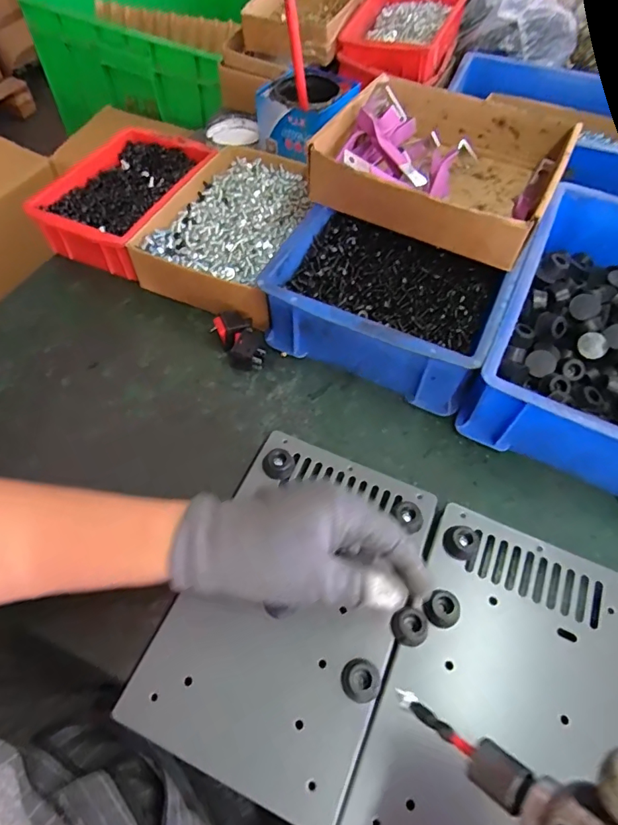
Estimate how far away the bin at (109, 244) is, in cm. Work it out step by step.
Edge pixels: (151, 130), (71, 260)
Physical size: about 18.1 cm
Size in pixels = sqrt((151 - 71)^2 + (260 - 130)^2) = 153 px
Focal length: about 480 px
Depth = focal length * physical size / size in pixels = 480 * 18.1 / 153 = 56.8 cm
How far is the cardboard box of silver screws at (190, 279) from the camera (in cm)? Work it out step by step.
Edge pixels: (242, 147), (201, 310)
Physical size: about 18.9 cm
Size in pixels = sqrt((242 - 201)^2 + (310 - 147)^2) = 168 px
Depth = focal length * physical size / size in pixels = 480 * 18.9 / 168 = 54.0 cm
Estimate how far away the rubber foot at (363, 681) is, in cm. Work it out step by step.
Edge pixels: (360, 658), (360, 704)
Physical size: about 3.0 cm
Size in pixels = 704 - 658 = 46 px
Depth = focal length * physical size / size in pixels = 480 * 3.0 / 46 = 31.3 cm
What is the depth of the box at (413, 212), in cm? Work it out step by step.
Edge pixels: (317, 132), (544, 212)
Physical size: about 23.9 cm
Size in pixels = sqrt((544 - 317)^2 + (212 - 132)^2) = 241 px
Depth = focal length * physical size / size in pixels = 480 * 23.9 / 241 = 47.6 cm
